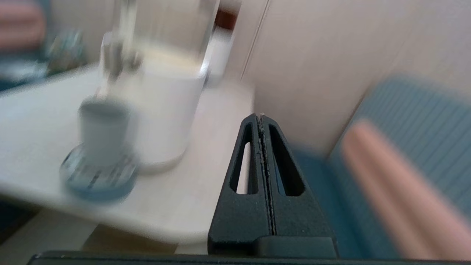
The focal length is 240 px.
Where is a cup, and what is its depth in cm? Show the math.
Pixel: (103, 112)
Opposite edges: (104, 98), (104, 166)
Size in the image = 166 - 98 = 68 px
Physical size ~ 12.1 cm
Distance = focal length * physical size / size in the image = 240 * 12.1 / 68 = 42.7 cm
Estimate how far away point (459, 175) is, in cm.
69.7
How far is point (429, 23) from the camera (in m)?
1.206
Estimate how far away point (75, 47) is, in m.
1.403
